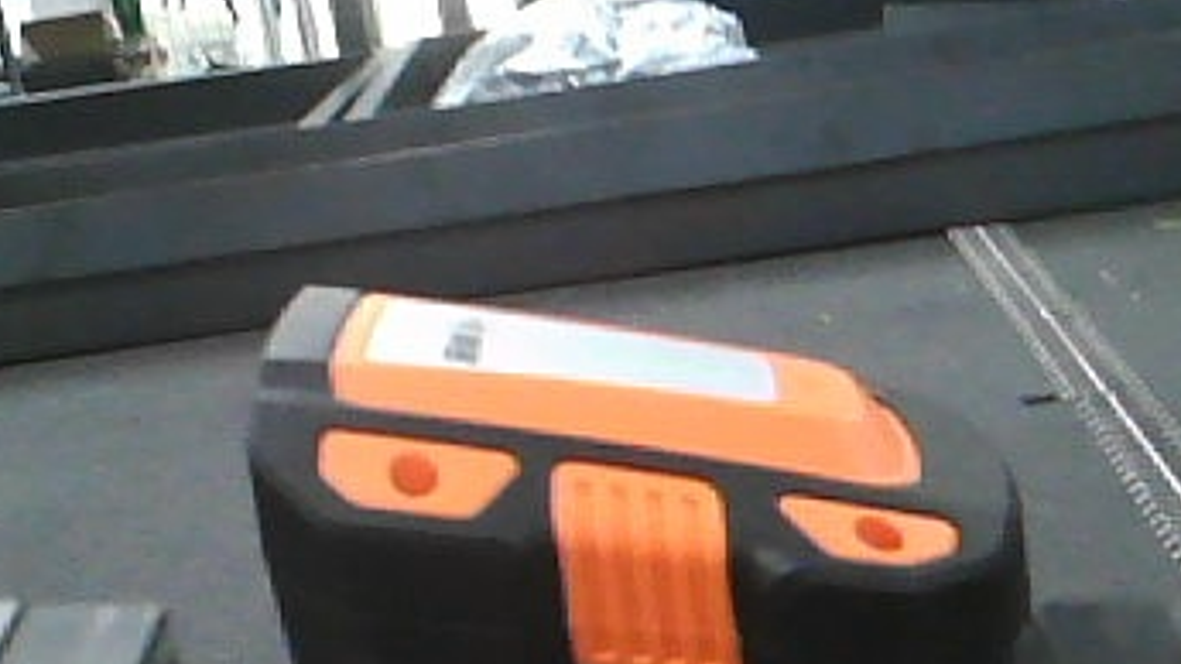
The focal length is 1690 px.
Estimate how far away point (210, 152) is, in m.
1.078
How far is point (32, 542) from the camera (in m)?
0.639
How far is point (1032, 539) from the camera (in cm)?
51.6
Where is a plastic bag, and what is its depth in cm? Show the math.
Location: (573, 39)
Opposite edges: (460, 61), (738, 18)
Size in pixels = sqrt((738 - 460)**2 + (61 - 18)**2) = 281 px
Real size ~ 27.0 cm
Depth = focal length * real size / size in pixels = 1690 * 27.0 / 281 = 162.4 cm
